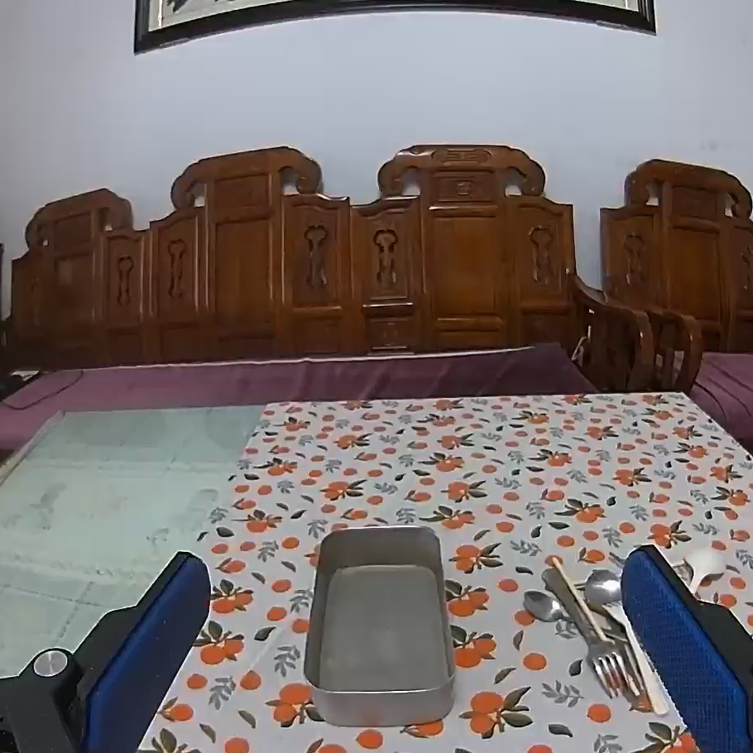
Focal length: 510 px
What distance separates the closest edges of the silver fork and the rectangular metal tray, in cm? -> 11 centimeters
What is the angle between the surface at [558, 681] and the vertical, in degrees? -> 90 deg
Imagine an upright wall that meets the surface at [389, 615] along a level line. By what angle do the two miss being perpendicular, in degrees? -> 1 deg
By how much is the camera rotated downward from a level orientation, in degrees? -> 21 deg
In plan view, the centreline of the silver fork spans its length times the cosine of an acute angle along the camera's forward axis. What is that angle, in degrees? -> 5 deg
